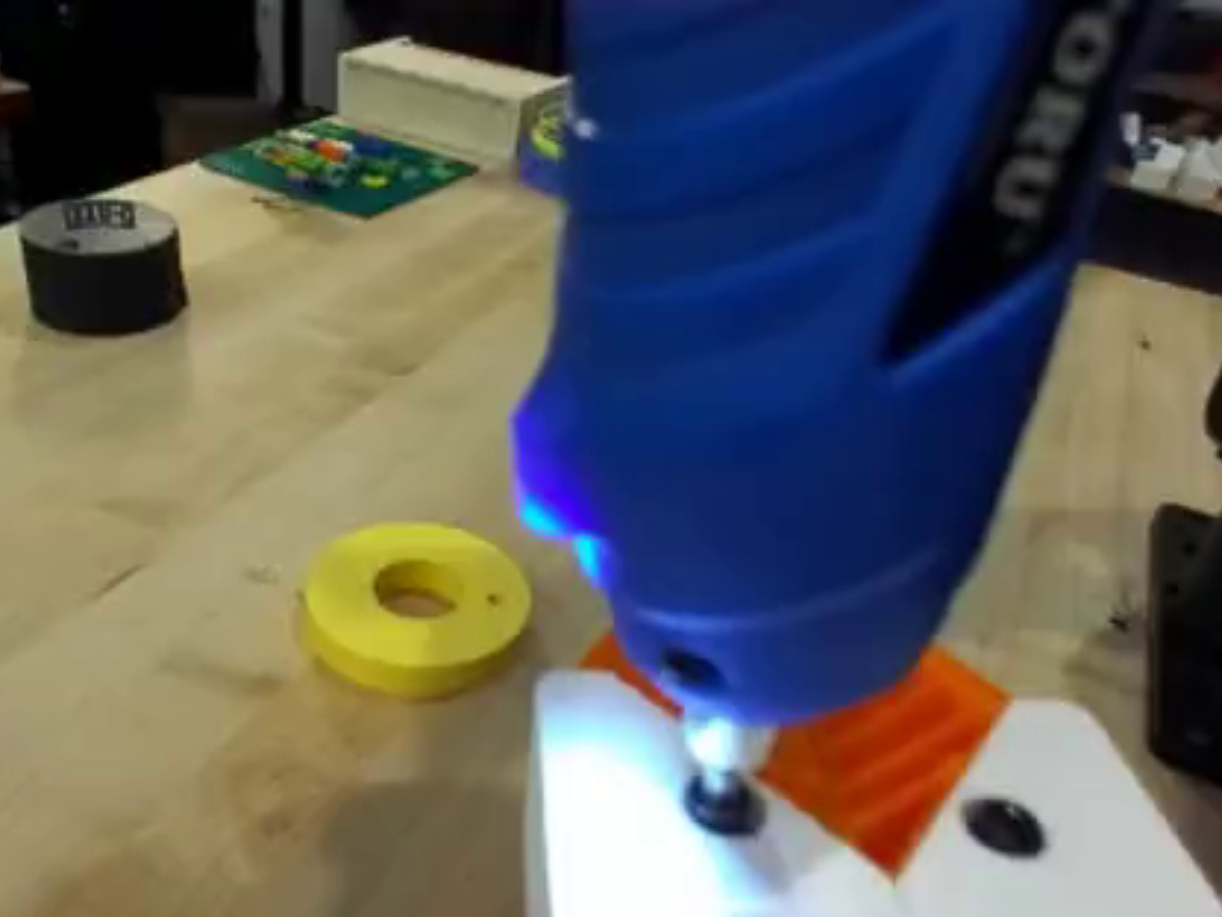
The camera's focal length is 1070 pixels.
What gripper opening do I need for the black tape roll in inches? Leave out the unit.
Answer: 3.1
Find the depth of the black tape roll. Give it in inches. Leave out the unit.
Answer: 22.9
